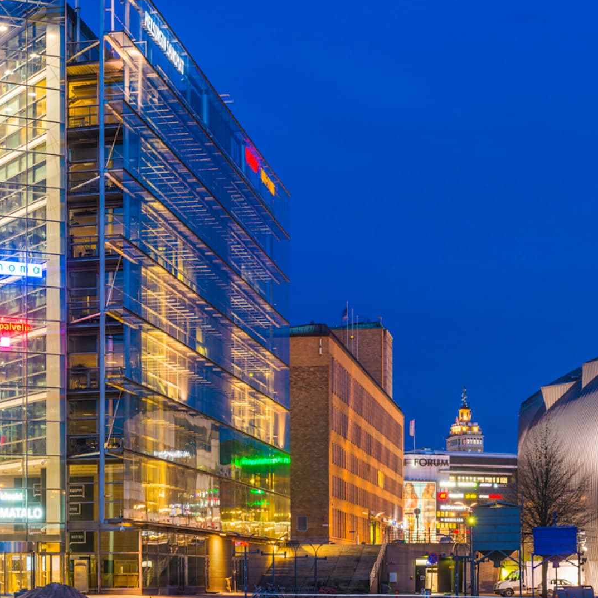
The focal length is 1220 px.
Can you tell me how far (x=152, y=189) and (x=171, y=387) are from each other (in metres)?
12.0

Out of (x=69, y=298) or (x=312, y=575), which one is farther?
(x=312, y=575)

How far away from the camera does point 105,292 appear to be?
6558 centimetres

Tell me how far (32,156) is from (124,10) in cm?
1008

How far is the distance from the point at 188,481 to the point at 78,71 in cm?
2608

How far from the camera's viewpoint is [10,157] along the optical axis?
218ft

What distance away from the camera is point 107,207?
6695 cm

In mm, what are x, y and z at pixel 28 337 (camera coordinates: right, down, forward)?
(-14312, 2035, 64354)

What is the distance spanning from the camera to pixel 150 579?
226 ft

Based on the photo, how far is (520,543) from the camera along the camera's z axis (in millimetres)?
58971

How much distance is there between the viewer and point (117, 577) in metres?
67.1

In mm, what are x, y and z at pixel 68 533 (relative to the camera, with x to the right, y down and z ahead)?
(-12263, 12460, 65062)

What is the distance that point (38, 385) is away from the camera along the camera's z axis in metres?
64.4

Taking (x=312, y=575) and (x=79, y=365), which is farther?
(x=312, y=575)

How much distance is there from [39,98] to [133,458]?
20.5 metres

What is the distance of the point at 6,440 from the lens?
63.3m

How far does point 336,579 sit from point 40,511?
22.8m

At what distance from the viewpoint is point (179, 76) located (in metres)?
77.1

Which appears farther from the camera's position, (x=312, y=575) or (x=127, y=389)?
(x=312, y=575)

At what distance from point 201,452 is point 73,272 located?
1744 centimetres

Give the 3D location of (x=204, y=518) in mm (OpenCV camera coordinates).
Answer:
(-6180, 14293, 79778)
